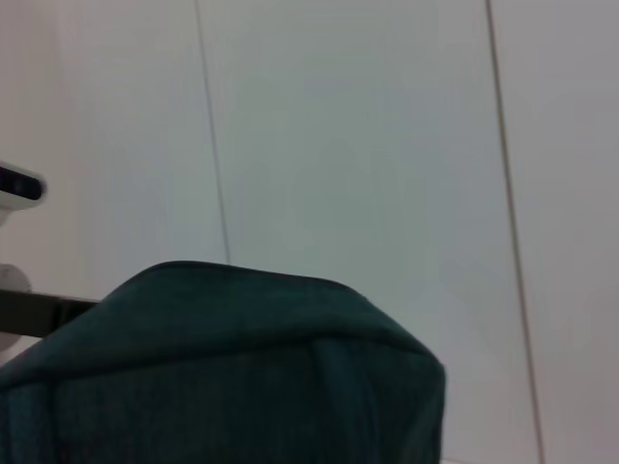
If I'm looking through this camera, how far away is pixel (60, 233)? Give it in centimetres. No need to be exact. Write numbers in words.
one hundred six centimetres
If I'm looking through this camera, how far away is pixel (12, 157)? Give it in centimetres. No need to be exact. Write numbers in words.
one hundred sixteen centimetres
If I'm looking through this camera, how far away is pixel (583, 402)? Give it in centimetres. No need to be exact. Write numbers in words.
fifty-one centimetres
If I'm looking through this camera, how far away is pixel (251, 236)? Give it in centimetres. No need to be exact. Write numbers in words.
seventy-five centimetres
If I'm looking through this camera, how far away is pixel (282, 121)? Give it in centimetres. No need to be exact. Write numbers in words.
seventy centimetres
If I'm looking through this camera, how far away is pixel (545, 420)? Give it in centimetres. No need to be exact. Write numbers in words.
fifty-three centimetres
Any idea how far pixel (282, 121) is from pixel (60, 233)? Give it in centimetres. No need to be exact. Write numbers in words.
fifty-four centimetres
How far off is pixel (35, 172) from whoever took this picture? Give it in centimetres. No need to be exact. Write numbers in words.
one hundred ten centimetres
